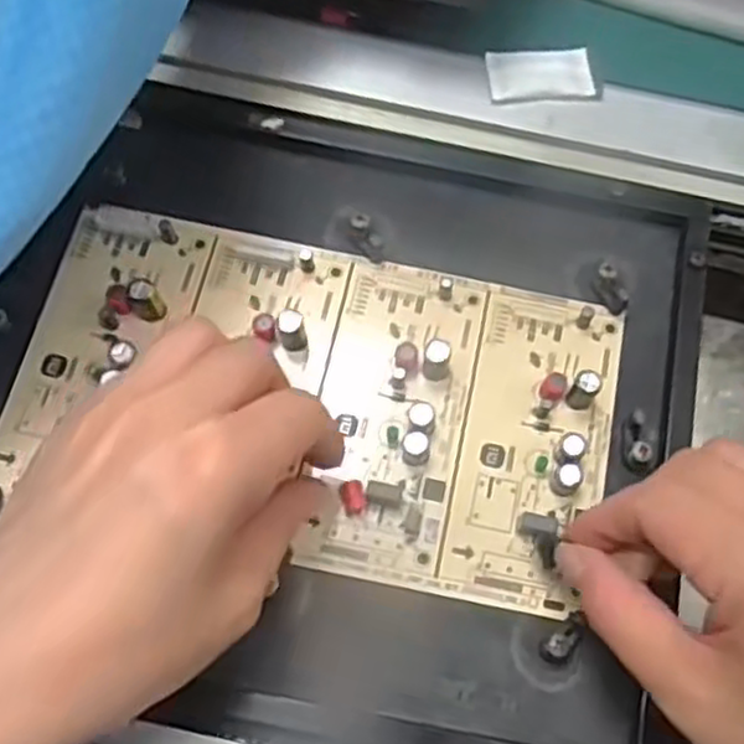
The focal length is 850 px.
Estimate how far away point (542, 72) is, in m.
0.37
